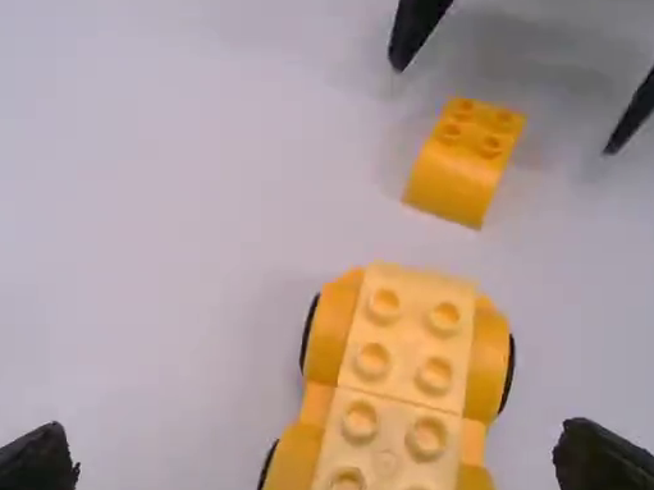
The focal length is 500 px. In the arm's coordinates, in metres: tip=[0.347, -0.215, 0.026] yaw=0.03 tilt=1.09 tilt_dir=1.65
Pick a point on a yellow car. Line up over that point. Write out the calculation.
Yellow car: at (392, 427)
Where the gripper would land: (326, 479)
Error right in the image ~ 0.015 m
Error up in the image ~ 0.012 m
Image right, in the arm's axes = (cos(yaw), sin(yaw)) = (cos(0.03), sin(0.03)) = (1.000, 0.030)
Image up, in the arm's axes = (-sin(yaw), cos(yaw)) = (-0.030, 1.000)
Move = error right * image right + error up * image up = 0.015 * (1.000, 0.030) + 0.012 * (-0.030, 1.000) = (0.015, 0.012) m
New position = tip + move = (0.347, -0.215) + (0.015, 0.012) = (0.362, -0.203) m
Length of the move = sqrt(0.015**2 + 0.012**2) = 0.019 m
Already lined up (within 0.02 m)? 0.019 < 0.02, so yes
